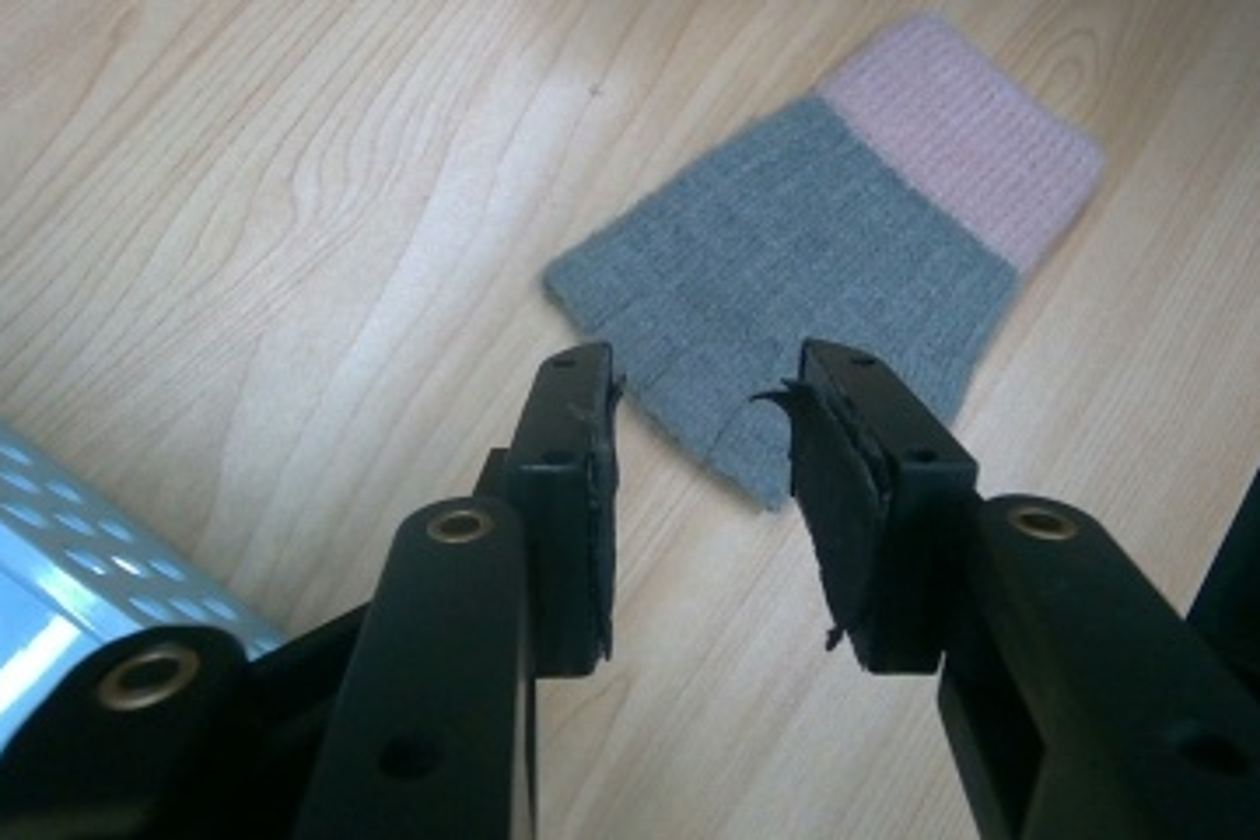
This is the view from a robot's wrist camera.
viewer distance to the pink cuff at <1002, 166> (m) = 0.245
